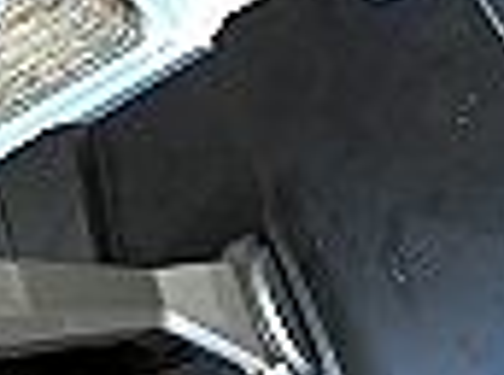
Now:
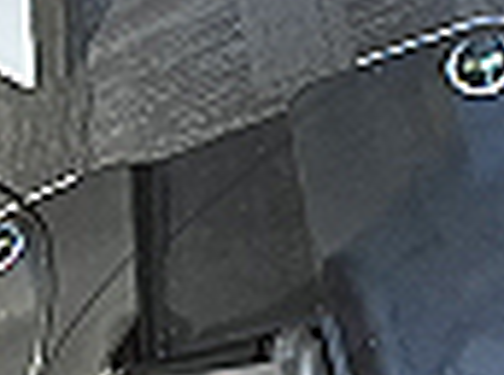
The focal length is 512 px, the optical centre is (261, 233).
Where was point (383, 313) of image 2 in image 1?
[326, 215]
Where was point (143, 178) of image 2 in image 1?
[86, 139]
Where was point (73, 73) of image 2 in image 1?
hidden
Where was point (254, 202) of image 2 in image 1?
[194, 140]
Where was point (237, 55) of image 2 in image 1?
hidden
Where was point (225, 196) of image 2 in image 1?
[166, 140]
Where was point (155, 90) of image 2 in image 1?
hidden
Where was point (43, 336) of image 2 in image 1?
hidden
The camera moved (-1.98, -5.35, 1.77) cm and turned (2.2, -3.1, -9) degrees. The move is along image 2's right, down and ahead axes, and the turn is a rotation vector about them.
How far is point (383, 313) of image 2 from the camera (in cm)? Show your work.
Same point in image 1: (326, 215)
Lens distortion: small
With the camera's turn undone = (326, 215) rotated by (-2.2, 3.1, 9) degrees = (355, 247)
Parallax in y = 247 - 313 = -66 px
Pixels from centre = 247 - 233 = 14 px
Depth = (focal length × move down - pixels from centre × move ahead) / parallax = (512 × (-5.35) - 14 × 1.77) / (-66) = (-2739.2 - 24.78) / (-66) = -2763.98 / (-66) = 41.9 cm
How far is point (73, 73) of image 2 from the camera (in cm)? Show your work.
Same point in image 1: hidden, so can't triangulate
Estimated depth ≈ 99.1 cm
